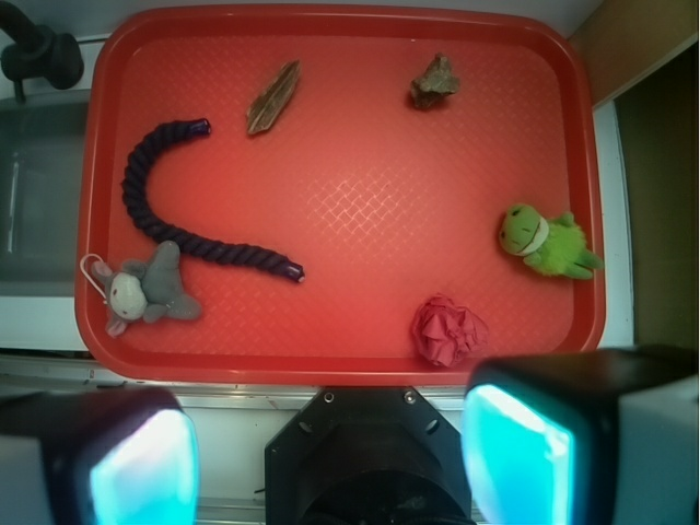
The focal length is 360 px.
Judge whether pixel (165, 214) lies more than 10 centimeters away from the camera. Yes
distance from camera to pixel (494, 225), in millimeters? 266 millimeters
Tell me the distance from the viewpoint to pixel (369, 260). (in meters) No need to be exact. 0.26 meters
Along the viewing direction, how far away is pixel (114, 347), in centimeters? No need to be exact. 25 centimeters
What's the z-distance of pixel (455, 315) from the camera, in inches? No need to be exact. 9 inches
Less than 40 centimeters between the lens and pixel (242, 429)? Yes
